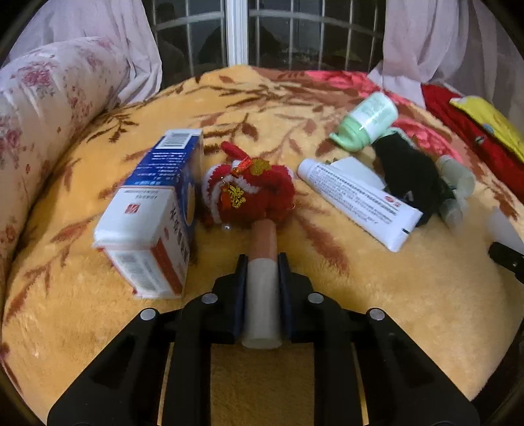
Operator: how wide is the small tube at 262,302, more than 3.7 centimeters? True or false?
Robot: False.
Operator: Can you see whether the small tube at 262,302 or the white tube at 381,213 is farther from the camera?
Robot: The white tube.
